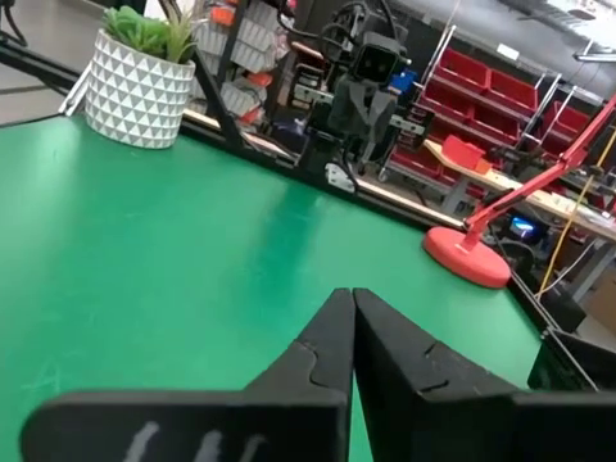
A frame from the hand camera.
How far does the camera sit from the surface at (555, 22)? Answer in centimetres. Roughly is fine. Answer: 403 centimetres.
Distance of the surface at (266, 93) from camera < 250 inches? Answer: Yes.
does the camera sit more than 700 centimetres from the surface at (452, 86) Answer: No.
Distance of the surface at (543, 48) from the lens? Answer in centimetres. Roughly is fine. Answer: 414 centimetres.
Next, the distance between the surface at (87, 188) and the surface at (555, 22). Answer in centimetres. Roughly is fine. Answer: 489 centimetres.
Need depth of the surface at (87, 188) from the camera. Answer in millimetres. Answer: 429 millimetres.
